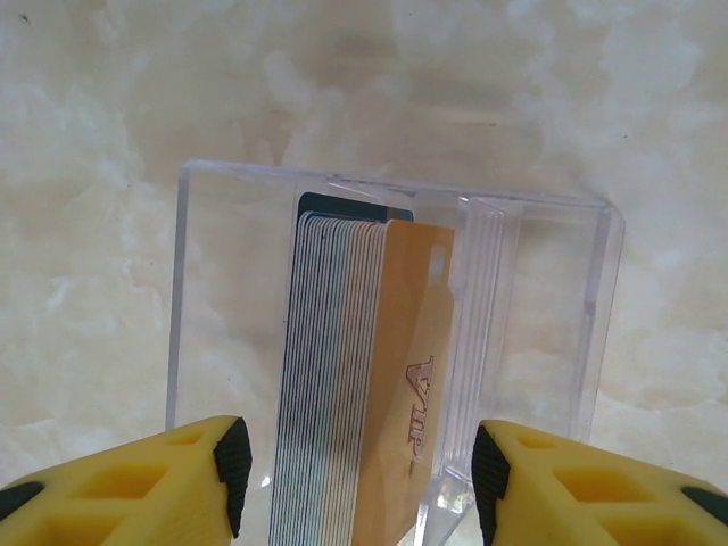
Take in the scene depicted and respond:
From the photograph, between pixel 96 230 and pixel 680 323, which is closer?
pixel 680 323

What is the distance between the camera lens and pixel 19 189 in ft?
0.643

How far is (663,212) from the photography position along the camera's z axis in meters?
0.140

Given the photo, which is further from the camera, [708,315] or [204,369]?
[204,369]

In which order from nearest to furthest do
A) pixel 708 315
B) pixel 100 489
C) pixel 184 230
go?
pixel 100 489 < pixel 708 315 < pixel 184 230

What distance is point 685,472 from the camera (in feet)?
0.476

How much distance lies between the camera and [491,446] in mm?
81

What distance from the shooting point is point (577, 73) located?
0.142 metres

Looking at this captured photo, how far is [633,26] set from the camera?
13.8 centimetres

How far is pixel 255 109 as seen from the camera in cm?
16.8

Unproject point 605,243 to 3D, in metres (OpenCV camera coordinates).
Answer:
(0.081, -0.011, 0.145)

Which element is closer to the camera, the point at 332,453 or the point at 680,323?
the point at 332,453

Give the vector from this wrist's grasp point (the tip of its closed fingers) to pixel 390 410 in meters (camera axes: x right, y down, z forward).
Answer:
(0.007, -0.005, 0.006)

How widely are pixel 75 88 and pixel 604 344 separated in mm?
227

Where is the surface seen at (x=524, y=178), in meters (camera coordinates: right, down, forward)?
(0.056, -0.033, 0.148)

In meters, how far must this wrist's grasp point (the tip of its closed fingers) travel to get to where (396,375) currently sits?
0.016

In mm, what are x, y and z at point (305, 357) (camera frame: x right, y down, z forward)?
(-10, 16, 91)

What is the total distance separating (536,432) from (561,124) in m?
0.106

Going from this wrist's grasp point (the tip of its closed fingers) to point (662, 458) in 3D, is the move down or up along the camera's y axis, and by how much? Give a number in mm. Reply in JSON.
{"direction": "down", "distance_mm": 26}

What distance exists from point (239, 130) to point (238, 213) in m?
0.031

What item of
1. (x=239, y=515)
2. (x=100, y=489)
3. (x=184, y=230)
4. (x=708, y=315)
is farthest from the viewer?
(x=184, y=230)

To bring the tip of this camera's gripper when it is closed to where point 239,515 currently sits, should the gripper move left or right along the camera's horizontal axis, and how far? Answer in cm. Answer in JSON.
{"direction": "left", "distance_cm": 2.4}

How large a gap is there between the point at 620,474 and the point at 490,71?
12.8 cm

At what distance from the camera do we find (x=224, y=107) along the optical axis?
0.560ft

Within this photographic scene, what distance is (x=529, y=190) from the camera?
0.149 metres

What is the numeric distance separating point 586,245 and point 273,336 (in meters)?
0.116
